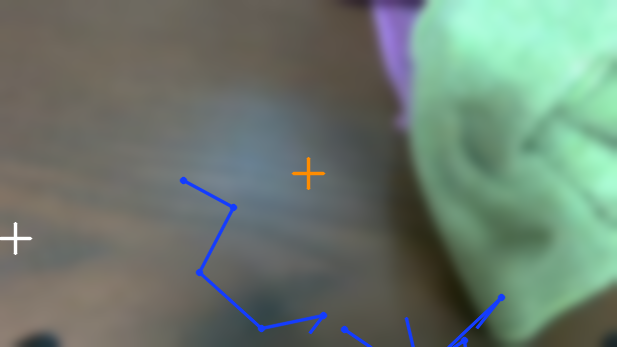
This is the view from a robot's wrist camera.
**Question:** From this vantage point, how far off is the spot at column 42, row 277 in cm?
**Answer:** about 17.8 cm

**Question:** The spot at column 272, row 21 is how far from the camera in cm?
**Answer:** about 24.3 cm

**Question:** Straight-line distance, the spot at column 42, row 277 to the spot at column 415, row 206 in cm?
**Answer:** about 13.3 cm

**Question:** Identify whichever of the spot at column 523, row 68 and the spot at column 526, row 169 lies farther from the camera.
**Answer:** the spot at column 526, row 169

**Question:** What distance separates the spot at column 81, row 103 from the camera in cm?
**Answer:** about 20.9 cm

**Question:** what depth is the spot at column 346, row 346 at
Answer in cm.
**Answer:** about 18.3 cm

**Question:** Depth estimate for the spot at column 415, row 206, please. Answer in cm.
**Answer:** about 21.2 cm

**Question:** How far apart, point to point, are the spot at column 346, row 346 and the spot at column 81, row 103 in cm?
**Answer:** about 13.3 cm

